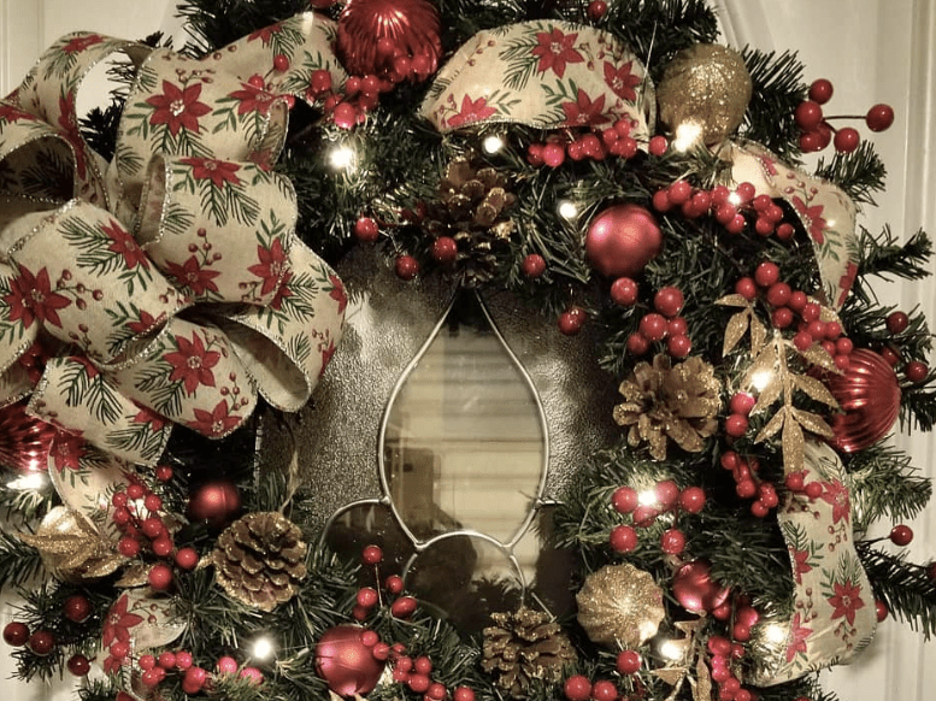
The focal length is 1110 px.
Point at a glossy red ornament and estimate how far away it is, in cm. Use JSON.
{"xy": [390, 34], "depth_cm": 60.1}
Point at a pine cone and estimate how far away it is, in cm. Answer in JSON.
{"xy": [472, 216], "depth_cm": 62.8}
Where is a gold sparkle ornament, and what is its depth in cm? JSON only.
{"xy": [72, 546], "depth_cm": 64.1}
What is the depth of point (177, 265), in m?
0.559
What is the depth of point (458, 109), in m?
0.600
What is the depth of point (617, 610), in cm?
62.6
